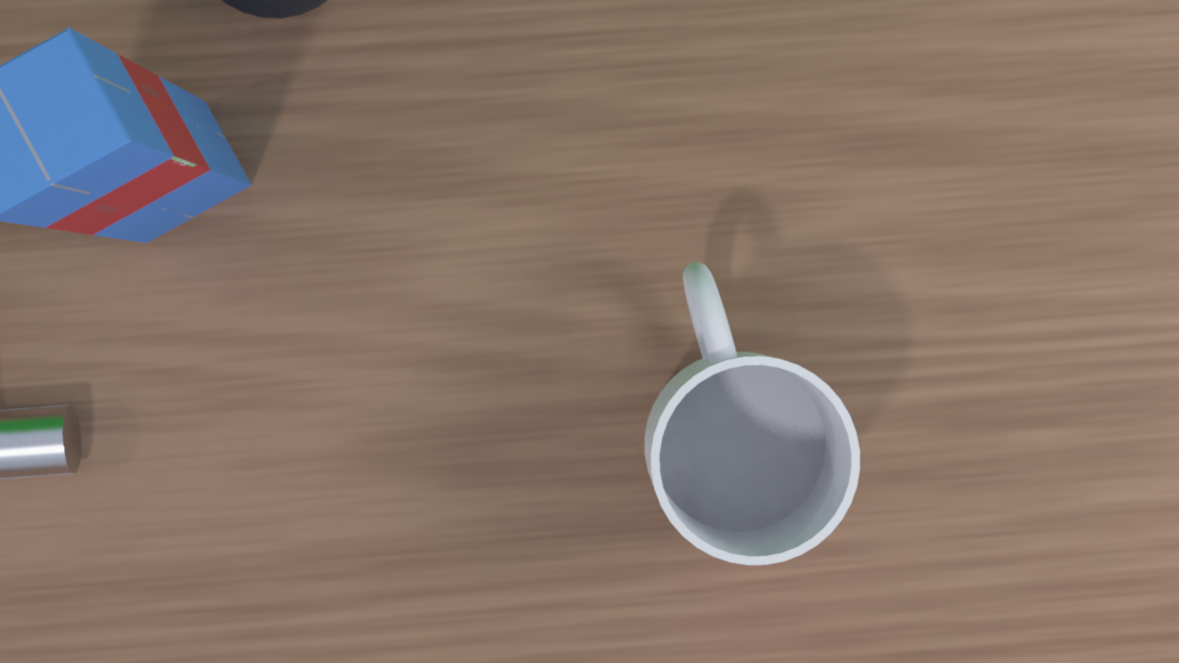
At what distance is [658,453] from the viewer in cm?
68.7

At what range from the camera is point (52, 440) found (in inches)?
29.18

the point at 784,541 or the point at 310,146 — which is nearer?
the point at 784,541

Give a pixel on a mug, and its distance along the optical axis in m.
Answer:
(748, 446), 0.764 m

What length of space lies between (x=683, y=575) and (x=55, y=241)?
0.920ft

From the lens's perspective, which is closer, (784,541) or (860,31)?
(784,541)

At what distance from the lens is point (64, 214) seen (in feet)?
2.03

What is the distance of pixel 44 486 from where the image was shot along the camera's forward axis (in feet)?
2.52

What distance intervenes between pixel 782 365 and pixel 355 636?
210mm

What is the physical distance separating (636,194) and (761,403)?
9.6 centimetres

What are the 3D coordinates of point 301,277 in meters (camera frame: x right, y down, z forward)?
(-0.114, -0.021, 0.767)

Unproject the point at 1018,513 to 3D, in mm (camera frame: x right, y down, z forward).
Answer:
(169, 72, 768)

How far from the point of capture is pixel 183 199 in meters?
0.71

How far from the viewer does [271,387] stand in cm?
76.7

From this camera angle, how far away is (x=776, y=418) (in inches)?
30.06

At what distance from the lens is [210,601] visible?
30.25 inches

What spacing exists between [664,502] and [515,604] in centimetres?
10.9
